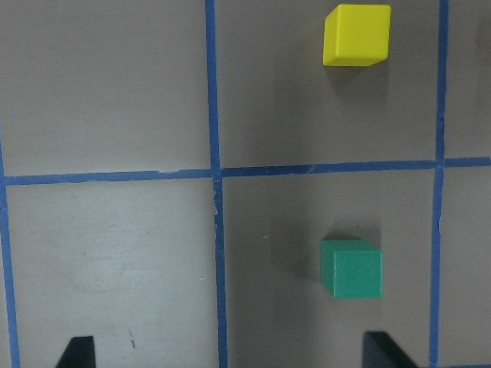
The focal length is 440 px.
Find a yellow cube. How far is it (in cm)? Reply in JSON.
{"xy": [357, 28], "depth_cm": 41.4}
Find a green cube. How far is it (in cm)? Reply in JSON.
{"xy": [351, 262], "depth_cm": 44.3}
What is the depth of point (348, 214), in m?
0.48
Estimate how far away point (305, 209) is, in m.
0.48
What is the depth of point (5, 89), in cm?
47.4
